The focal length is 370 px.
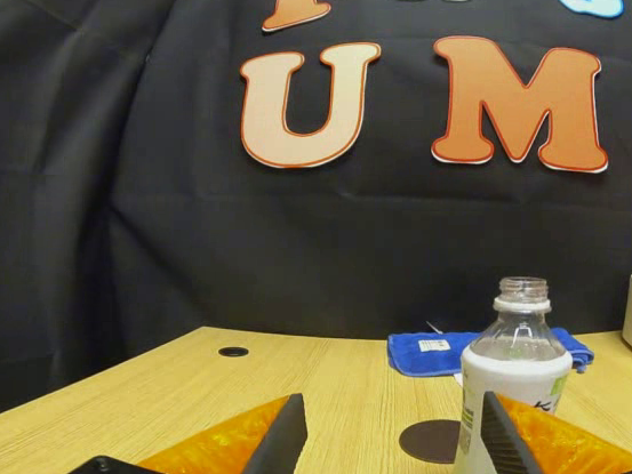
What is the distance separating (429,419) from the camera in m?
0.34

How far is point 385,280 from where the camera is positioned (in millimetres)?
651

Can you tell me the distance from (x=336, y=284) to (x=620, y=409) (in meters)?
0.53

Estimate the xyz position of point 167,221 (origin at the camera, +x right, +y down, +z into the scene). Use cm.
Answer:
(-33.0, -4.0, 76.0)

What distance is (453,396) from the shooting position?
0.39 meters

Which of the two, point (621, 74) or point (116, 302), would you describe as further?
point (116, 302)

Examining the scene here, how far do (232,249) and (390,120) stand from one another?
0.42 metres

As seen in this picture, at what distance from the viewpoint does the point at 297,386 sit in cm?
45.2

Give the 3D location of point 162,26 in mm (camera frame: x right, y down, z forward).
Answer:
(-511, -714, 876)

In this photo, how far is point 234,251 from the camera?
0.72 m

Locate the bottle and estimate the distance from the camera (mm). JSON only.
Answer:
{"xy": [511, 374], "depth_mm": 135}

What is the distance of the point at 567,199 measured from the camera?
569mm

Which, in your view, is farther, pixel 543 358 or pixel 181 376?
pixel 181 376

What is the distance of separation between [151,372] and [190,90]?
0.69 metres

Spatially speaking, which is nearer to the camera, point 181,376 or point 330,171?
point 181,376

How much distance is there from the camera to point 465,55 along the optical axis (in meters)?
0.61

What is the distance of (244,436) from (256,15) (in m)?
1.00

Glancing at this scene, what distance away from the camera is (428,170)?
63.3 centimetres
